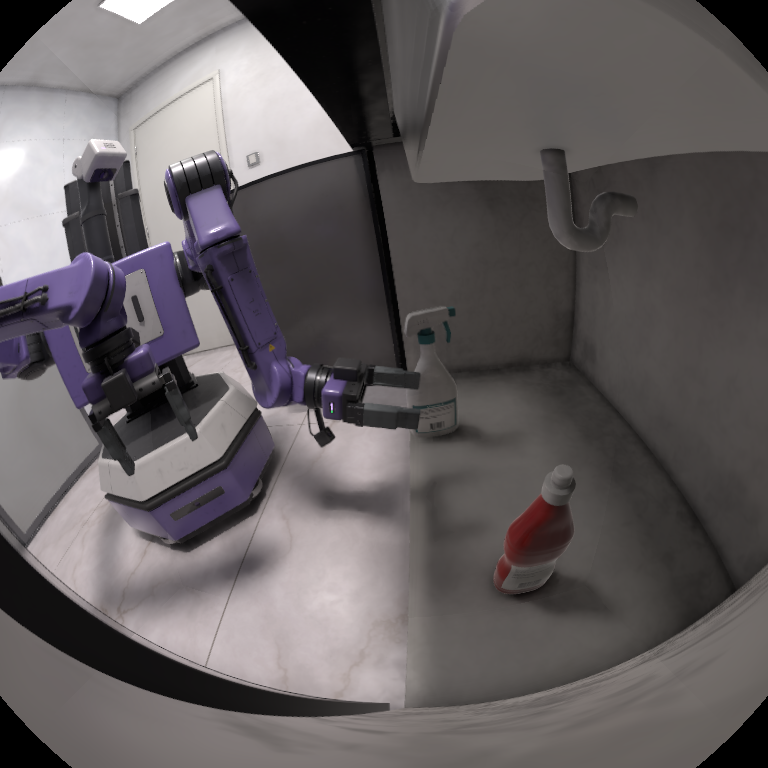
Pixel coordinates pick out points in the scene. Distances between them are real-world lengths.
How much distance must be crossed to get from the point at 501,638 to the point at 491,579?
0.09m

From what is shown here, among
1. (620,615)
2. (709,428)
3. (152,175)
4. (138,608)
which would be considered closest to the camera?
(620,615)

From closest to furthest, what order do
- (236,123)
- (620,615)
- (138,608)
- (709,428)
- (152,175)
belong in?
(620,615) < (709,428) < (138,608) < (236,123) < (152,175)

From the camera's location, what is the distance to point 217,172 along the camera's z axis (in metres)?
0.28

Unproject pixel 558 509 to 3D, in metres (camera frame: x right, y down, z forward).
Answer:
(0.157, 0.113, 0.220)

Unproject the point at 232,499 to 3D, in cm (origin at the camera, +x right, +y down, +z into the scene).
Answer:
(-33.6, 25.6, 56.8)

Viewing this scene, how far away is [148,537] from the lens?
0.55 m

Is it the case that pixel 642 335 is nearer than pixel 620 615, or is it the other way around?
pixel 620 615

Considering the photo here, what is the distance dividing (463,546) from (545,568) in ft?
0.47

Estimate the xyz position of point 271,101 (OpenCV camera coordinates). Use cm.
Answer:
(-68.0, -170.7, 112.9)

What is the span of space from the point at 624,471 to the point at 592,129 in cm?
54.9

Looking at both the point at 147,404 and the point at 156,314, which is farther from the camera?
the point at 147,404

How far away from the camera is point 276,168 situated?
4.485ft

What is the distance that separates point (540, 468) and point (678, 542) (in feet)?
1.01

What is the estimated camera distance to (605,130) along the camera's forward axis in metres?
0.15

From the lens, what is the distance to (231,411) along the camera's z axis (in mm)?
628

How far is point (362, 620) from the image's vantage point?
1.269 feet

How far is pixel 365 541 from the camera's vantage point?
53.5 cm

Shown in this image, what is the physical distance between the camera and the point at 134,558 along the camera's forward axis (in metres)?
0.48

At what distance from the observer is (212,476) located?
20.75 inches

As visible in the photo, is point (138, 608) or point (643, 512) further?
point (138, 608)

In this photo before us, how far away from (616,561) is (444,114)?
0.58 meters

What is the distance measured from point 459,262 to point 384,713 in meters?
0.81
